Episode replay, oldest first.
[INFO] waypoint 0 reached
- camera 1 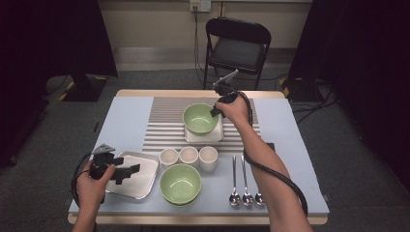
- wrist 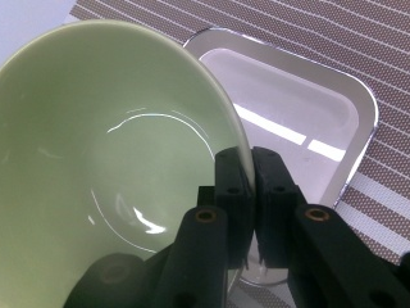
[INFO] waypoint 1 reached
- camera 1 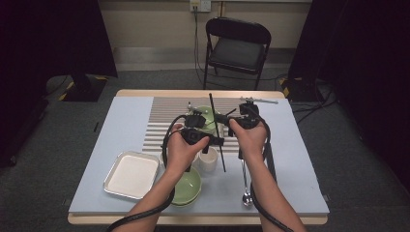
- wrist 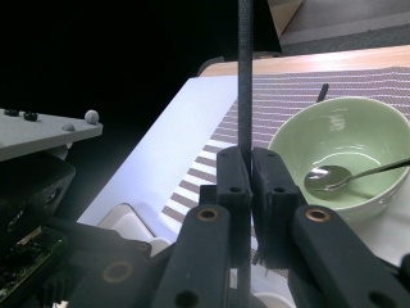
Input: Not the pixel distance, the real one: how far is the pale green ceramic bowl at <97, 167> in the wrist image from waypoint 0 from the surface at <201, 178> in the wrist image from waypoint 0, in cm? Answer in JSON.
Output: {"answer_cm": 6.1}
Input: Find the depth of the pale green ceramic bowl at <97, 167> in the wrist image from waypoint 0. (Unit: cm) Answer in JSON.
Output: {"answer_cm": 16.4}
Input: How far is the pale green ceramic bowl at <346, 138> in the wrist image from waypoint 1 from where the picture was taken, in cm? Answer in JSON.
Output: {"answer_cm": 27.2}
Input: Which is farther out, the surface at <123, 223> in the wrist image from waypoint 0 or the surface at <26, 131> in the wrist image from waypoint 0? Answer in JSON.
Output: {"answer": "surface at <123, 223> in the wrist image from waypoint 0"}
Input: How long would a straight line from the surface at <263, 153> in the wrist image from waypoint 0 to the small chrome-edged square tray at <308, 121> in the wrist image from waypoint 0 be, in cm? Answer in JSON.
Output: {"answer_cm": 10.8}
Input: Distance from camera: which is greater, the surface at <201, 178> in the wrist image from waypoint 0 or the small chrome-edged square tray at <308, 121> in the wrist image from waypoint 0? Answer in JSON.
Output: {"answer": "small chrome-edged square tray at <308, 121> in the wrist image from waypoint 0"}
